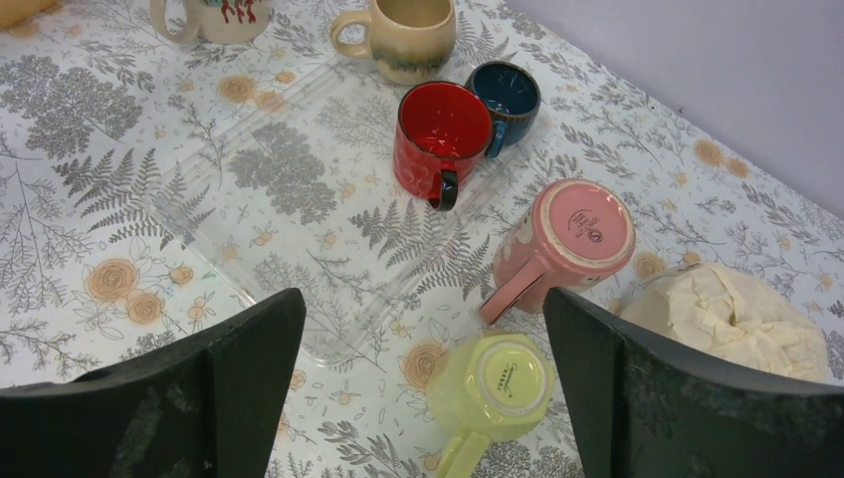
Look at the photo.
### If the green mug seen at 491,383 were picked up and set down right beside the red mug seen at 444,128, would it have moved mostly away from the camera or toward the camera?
away from the camera

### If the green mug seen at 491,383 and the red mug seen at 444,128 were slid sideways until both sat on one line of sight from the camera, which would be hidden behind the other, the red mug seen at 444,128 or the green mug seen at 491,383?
the red mug

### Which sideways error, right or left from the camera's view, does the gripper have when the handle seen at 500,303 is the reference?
left

